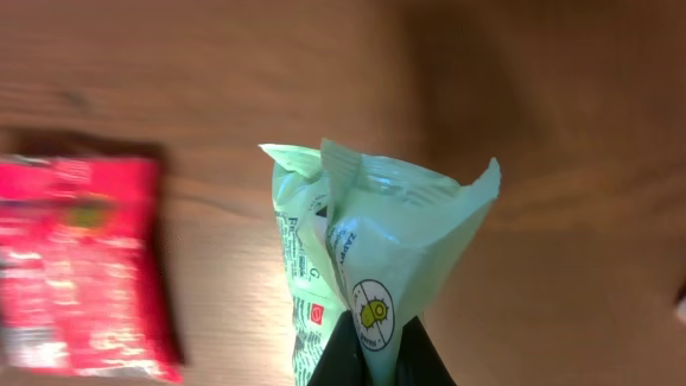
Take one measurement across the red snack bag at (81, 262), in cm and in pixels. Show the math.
True size ≈ 14.1 cm
Edges: (71, 159), (92, 375)
Apparent size = √((92 − 71)² + (375 − 159)²) = 217 px
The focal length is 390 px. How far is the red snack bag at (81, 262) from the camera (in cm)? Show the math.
Distance from the camera = focal length × true size / apparent size = 390 × 14.1 / 217 = 25.3 cm
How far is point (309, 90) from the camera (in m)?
0.231
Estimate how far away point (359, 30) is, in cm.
22.2
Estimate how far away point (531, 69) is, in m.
0.221
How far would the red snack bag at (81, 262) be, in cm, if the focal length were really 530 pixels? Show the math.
Distance from the camera = focal length × true size / apparent size = 530 × 14.1 / 217 = 34.4 cm
